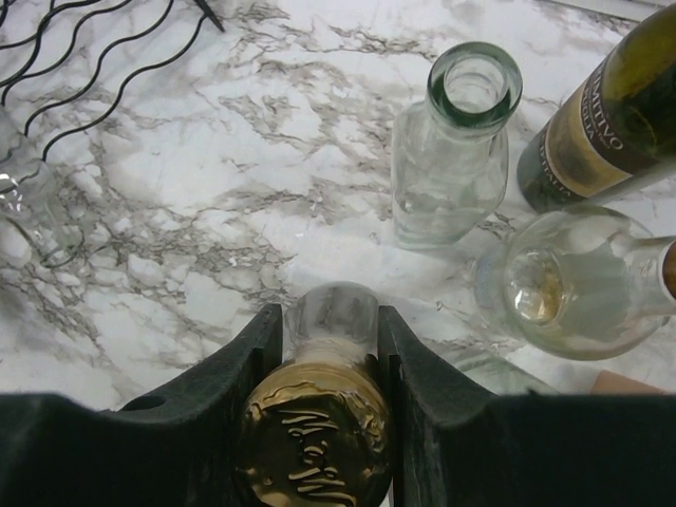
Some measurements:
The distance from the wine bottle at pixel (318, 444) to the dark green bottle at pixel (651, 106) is 8.4 inches.
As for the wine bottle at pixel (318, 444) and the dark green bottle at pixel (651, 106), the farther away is the dark green bottle.
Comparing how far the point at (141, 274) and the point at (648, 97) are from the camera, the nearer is the point at (648, 97).
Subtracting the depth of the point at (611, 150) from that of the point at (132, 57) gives 8.2 inches.
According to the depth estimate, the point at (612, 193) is 11.2 inches from the camera.
